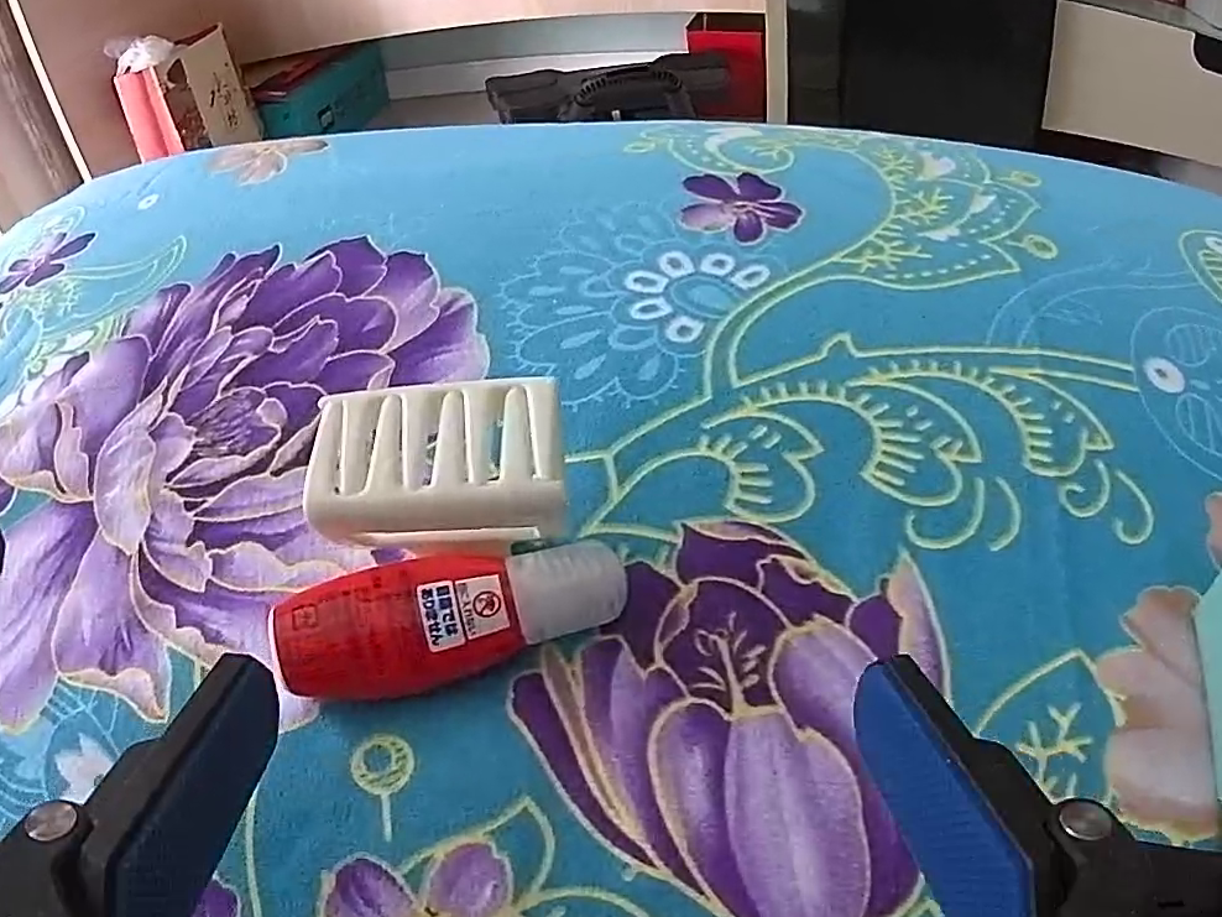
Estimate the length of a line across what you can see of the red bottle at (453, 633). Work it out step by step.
Real span ≈ 2.6 cm
Opposite edges: (435, 556), (464, 677)
Apparent span = √((464 − 435)² + (677 − 556)²) = 124 px
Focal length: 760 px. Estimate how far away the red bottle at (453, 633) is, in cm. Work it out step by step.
Distance = focal length × real span ÷ apparent span = 760 × 2.6 ÷ 124 = 15.9 cm
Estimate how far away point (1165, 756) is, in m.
0.113
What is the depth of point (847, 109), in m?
1.036
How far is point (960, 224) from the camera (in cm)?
23.3
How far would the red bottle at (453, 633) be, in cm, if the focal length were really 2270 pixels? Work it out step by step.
Distance = focal length × real span ÷ apparent span = 2270 × 2.6 ÷ 124 = 47.6 cm
